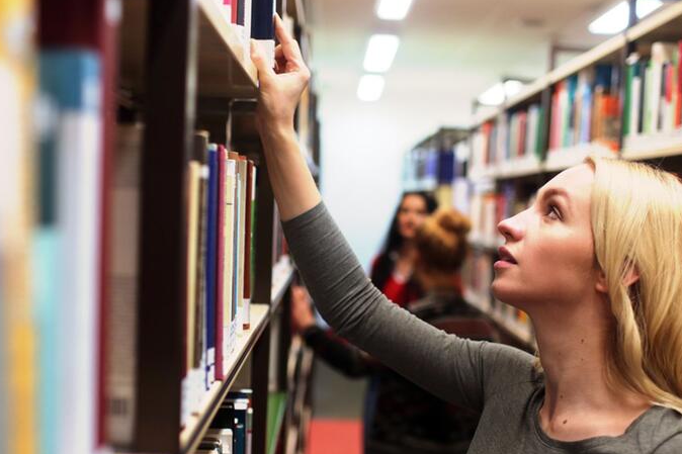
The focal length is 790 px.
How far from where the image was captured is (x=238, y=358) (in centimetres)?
113

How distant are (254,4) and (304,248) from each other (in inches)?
16.5

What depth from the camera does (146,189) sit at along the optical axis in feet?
2.07

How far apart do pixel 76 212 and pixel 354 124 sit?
10485 millimetres

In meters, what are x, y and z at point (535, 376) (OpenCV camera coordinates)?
(0.36, 0.28, 1.47)

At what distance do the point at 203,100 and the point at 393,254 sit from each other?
2.73m

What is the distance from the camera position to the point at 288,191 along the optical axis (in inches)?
53.9

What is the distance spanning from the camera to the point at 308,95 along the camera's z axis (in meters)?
3.27

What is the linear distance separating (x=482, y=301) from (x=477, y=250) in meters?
0.57

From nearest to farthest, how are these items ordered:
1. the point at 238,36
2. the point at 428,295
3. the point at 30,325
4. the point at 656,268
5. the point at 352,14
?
the point at 30,325 → the point at 238,36 → the point at 656,268 → the point at 428,295 → the point at 352,14

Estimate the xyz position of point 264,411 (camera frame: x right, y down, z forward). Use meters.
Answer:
(-0.17, 0.40, 1.72)

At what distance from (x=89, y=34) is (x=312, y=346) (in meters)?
2.55

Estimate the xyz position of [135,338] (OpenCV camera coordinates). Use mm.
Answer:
(-166, 90, 633)

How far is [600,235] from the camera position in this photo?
1311mm

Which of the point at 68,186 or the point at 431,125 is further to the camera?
the point at 431,125

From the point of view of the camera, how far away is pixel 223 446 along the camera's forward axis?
1.14 meters

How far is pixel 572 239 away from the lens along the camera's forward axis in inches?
52.8

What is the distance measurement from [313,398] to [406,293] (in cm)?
323

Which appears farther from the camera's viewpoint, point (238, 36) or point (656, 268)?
point (656, 268)

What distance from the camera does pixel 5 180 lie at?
1.15 feet

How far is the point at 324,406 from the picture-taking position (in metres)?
6.83

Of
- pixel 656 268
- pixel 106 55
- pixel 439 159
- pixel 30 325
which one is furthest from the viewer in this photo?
pixel 439 159

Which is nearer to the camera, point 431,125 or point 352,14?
point 352,14
